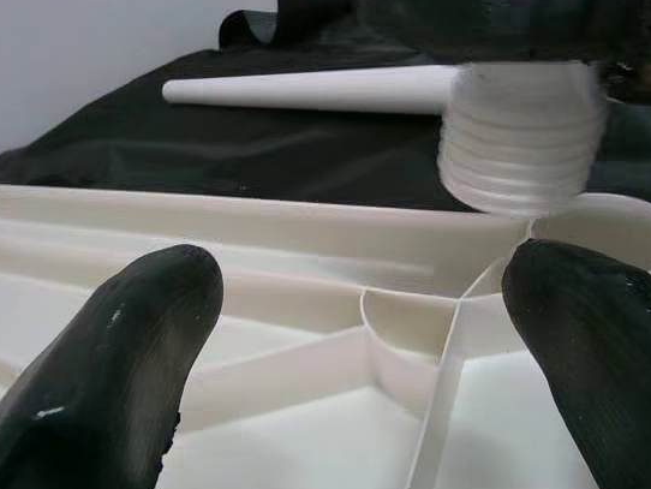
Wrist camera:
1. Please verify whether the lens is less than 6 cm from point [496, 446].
No
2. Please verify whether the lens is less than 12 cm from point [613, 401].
Yes
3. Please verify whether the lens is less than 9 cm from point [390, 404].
No
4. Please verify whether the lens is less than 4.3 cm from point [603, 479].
No
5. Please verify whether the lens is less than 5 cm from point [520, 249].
No
